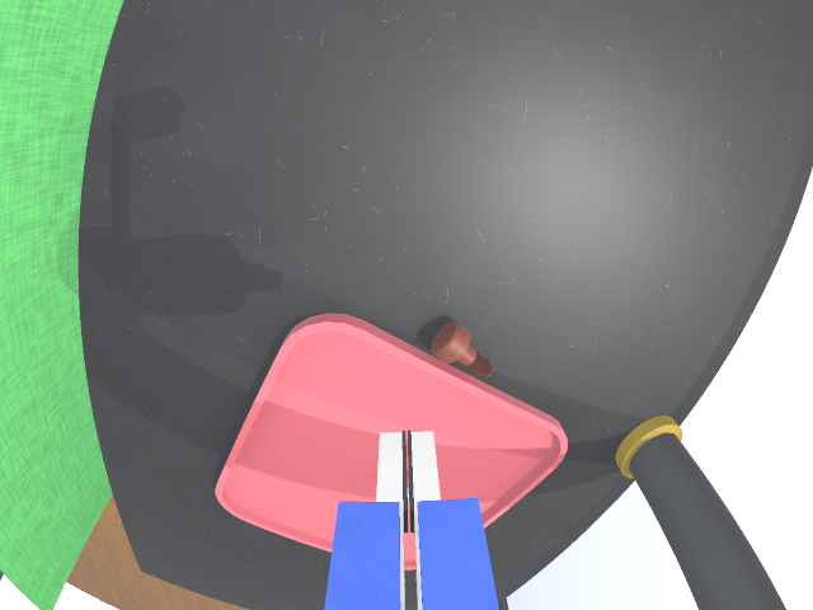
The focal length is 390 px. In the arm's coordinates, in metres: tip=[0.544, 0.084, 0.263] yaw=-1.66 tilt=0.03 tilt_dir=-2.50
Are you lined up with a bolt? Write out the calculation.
Bolt: pixel (459, 348)
Going straight down, the gripper lands at: (398, 282)
Offset right in the picture ~ 0.044 m
Offset up in the picture ~ -0.042 m
Picture right, in the arm's axes = (cos(yaw), sin(yaw)) = (cos(-1.66), sin(-1.66)) = (-0.089, -0.996)
Picture up, in the arm's axes = (-sin(yaw), cos(yaw)) = (0.996, -0.089)
Move = offset right * picture right + offset up * picture up = 0.044 * (-0.089, -0.996) + (-0.042) * (0.996, -0.089) = (-0.046, -0.040) m
Target = tip + move = (0.544, 0.084) + (-0.046, -0.040) = (0.498, 0.044) m
Length of the move = sqrt((-0.046)**2 + (-0.040)**2) = 0.061 m
Lined up (within 0.02 m)? 0.061 >= 0.02, so no
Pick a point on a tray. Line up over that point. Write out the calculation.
Tray: pixel (343, 422)
Going straight down, the gripper lands at: (398, 282)
Offset right in the picture ~ -0.055 m
Offset up in the picture ~ -0.136 m
Picture right, in the arm's axes = (cos(yaw), sin(yaw)) = (cos(-1.66), sin(-1.66)) = (-0.089, -0.996)
Picture up, in the arm's axes = (-sin(yaw), cos(yaw)) = (0.996, -0.089)
Move = offset right * picture right + offset up * picture up = -0.055 * (-0.089, -0.996) + (-0.136) * (0.996, -0.089) = (-0.131, 0.067) m
Target = tip + move = (0.544, 0.084) + (-0.131, 0.067) = (0.413, 0.151) m
Length of the move = sqrt((-0.131)**2 + 0.067**2) = 0.147 m
Lined up before moving (within 0.02 m)? 0.147 >= 0.02, so no
